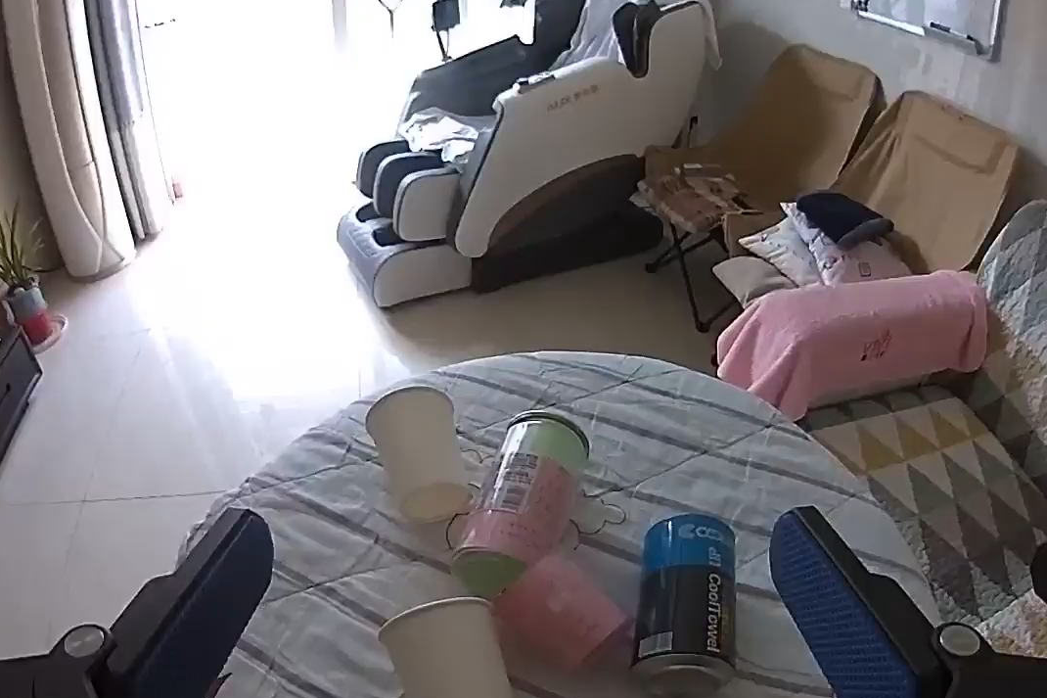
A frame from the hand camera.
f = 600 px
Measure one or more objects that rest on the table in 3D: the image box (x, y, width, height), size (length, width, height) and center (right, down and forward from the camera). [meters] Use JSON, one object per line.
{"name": "blue and black can", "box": [632, 514, 104, 182], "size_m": [0.108, 0.058, 0.057], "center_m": [0.098, 0.167, 0.346]}
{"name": "pink cup", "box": [494, 553, 133, 117], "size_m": [0.061, 0.056, 0.055], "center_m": [0.022, 0.170, 0.343]}

